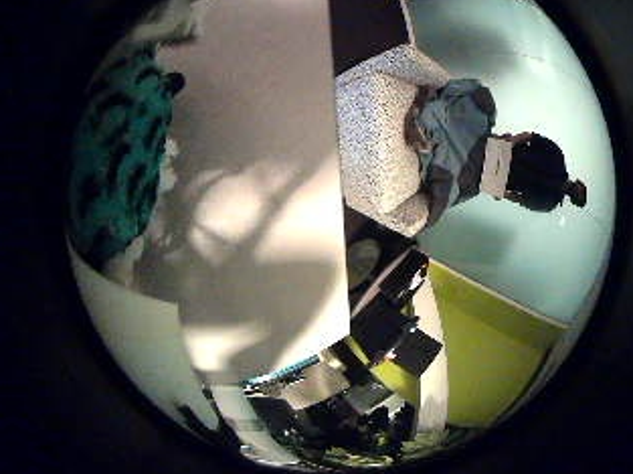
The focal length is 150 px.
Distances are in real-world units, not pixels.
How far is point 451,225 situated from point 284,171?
207.5cm

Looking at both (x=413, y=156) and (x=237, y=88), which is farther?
(x=413, y=156)

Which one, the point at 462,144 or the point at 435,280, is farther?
the point at 435,280

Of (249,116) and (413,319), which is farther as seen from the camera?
(413,319)

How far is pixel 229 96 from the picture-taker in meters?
0.06

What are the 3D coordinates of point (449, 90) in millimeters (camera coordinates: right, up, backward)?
(665, 694, -319)

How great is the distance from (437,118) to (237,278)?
0.81 meters

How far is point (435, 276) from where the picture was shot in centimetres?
154.1

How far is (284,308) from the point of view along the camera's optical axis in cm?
16.2

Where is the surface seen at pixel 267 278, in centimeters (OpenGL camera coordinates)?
(-4.3, -3.7, -13.3)

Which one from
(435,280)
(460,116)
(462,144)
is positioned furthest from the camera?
(435,280)

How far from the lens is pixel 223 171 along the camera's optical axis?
0.261ft

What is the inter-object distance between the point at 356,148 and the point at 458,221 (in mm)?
1613

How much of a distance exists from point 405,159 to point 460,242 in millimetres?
1593

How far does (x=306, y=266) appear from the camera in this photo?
5.79 inches

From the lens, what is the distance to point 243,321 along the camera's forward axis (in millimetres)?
146

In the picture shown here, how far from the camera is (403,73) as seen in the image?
0.30m

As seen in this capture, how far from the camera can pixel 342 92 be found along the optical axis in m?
0.50

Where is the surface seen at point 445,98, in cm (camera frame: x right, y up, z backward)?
(67.3, 68.4, -37.4)

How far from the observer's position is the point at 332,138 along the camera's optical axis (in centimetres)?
9.8

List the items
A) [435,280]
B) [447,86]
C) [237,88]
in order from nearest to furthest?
[237,88] < [447,86] < [435,280]

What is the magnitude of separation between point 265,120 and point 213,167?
0.142ft

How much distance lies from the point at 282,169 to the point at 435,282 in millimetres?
2200
